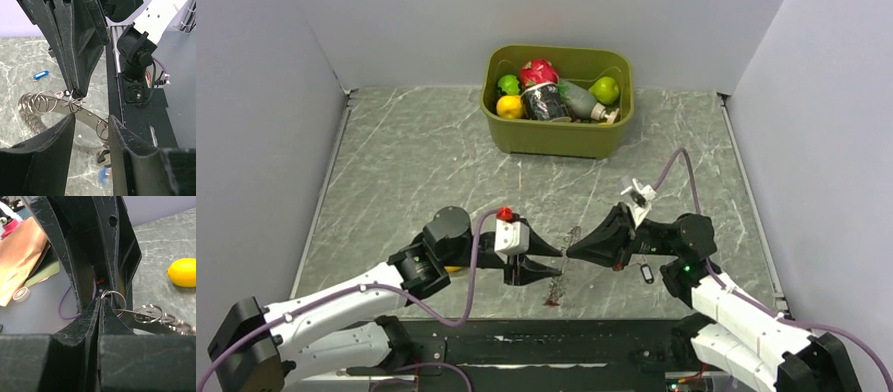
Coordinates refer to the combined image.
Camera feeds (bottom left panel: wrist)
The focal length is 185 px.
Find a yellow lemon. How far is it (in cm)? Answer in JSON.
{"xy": [187, 272], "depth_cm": 40.3}
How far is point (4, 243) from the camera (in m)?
0.93
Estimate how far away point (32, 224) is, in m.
0.94
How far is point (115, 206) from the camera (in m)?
0.16
